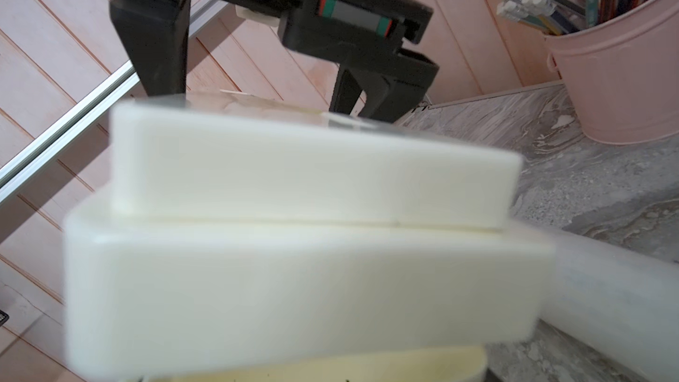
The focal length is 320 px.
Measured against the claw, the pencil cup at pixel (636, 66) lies right.
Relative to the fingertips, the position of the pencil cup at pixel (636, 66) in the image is higher.
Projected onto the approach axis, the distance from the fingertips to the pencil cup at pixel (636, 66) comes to 19.3 cm.
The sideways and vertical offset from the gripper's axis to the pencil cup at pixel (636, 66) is 25.3 cm right and 5.5 cm up.
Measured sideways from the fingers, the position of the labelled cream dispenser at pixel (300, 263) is 0.1 cm left.
